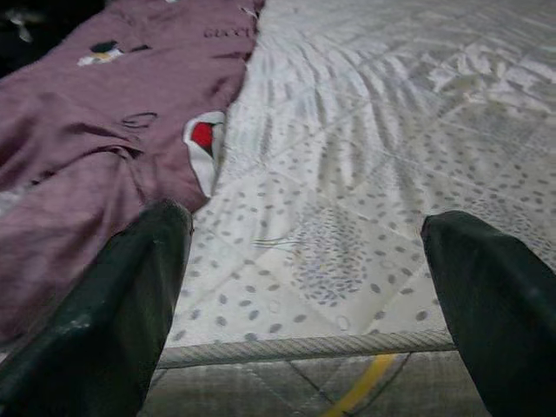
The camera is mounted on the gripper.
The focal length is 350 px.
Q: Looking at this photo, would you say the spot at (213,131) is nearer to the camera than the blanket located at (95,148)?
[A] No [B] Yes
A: A
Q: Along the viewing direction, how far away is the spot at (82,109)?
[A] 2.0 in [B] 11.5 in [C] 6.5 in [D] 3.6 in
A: B
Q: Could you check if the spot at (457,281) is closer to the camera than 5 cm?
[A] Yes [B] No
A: B
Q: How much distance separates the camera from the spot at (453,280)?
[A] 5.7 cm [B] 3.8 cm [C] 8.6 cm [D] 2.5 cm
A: C
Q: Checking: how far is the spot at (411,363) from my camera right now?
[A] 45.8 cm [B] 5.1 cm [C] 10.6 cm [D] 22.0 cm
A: D
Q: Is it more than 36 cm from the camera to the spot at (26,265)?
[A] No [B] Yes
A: A
